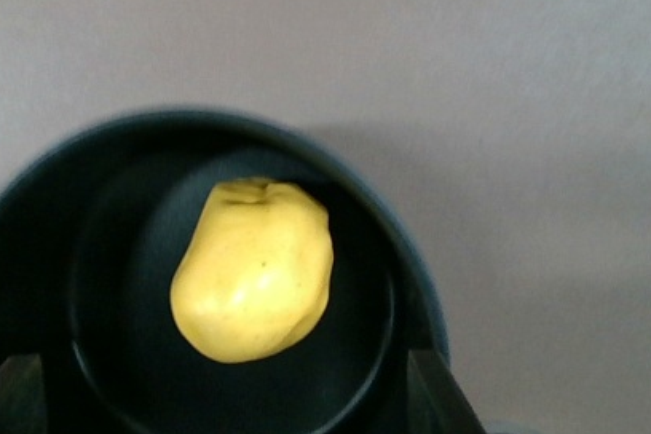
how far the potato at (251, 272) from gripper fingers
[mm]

Approximately 49 millimeters.

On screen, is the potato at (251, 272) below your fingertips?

No.

